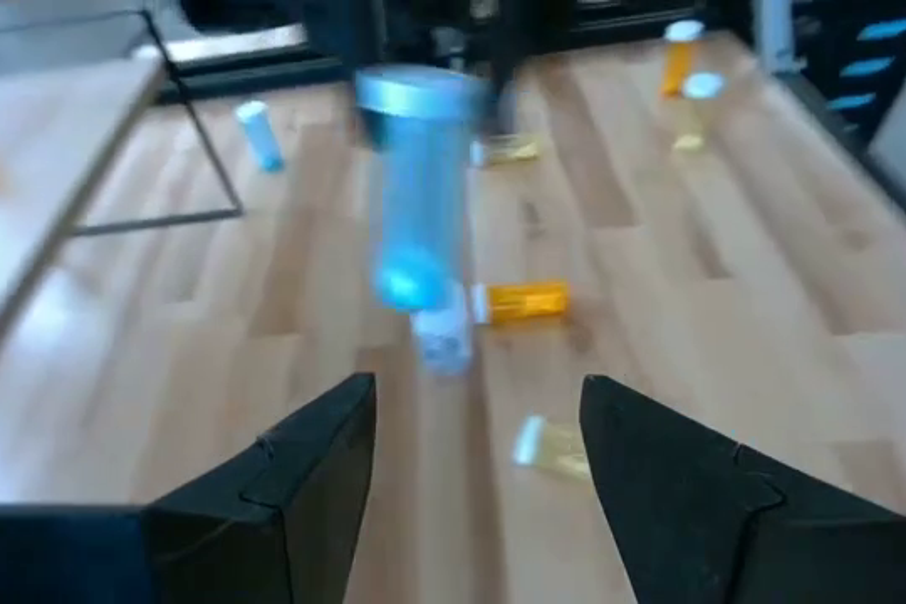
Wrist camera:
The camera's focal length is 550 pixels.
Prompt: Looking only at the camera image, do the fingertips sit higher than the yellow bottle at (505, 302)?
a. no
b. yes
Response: a

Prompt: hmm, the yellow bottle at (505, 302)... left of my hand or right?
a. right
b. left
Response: a

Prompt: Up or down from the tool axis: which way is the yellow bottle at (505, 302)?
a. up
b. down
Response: b

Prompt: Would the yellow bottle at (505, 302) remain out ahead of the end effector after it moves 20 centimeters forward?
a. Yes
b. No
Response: a

